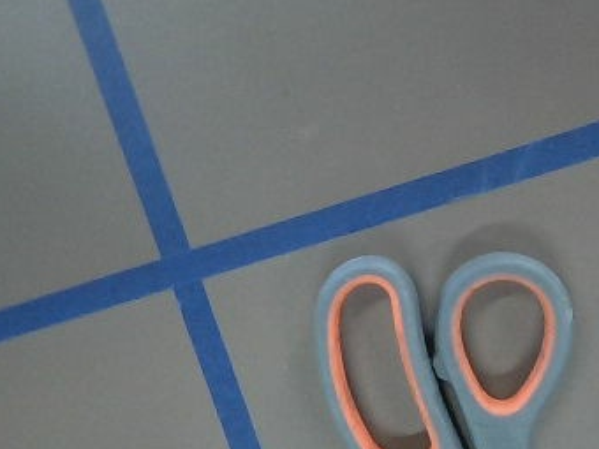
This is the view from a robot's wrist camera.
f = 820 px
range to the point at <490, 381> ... 25 centimetres.
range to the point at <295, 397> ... 26 centimetres.
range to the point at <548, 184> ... 24 centimetres.
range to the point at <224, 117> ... 26 centimetres.
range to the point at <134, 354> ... 27 centimetres.
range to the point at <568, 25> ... 24 centimetres.
